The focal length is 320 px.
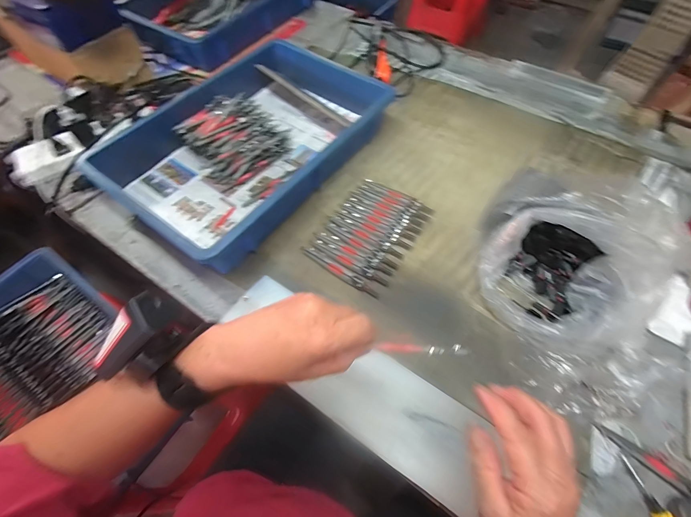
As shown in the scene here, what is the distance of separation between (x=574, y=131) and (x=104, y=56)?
896 millimetres

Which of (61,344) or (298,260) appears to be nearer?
(298,260)

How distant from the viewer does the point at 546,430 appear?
0.23 meters

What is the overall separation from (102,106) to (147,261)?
0.33 m

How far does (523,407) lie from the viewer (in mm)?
233

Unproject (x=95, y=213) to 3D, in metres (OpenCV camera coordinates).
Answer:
(-0.396, -0.071, 0.502)

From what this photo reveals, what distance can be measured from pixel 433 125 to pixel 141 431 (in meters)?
0.63

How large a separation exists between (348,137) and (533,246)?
31.2 cm

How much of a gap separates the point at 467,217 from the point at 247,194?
0.35 meters

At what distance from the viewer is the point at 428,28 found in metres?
1.80

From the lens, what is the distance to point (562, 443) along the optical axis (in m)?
0.22

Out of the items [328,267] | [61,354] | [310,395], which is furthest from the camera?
[61,354]

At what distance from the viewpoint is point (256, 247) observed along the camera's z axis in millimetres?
459

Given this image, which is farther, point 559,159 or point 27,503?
point 559,159

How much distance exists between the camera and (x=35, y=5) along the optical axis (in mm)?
486

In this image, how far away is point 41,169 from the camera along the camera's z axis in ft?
1.71

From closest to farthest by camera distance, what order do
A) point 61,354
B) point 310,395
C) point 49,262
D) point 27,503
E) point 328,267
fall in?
point 27,503
point 310,395
point 328,267
point 61,354
point 49,262

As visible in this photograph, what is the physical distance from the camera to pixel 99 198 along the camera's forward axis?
1.706 ft

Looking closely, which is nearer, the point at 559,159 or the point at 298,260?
the point at 298,260

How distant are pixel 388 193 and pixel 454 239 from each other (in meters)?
0.13

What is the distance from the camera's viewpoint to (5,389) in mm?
507

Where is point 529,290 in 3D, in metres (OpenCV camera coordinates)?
(0.253, 0.044, 0.433)

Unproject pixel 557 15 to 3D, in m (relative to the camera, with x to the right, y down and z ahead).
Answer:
(1.301, -1.493, 1.940)
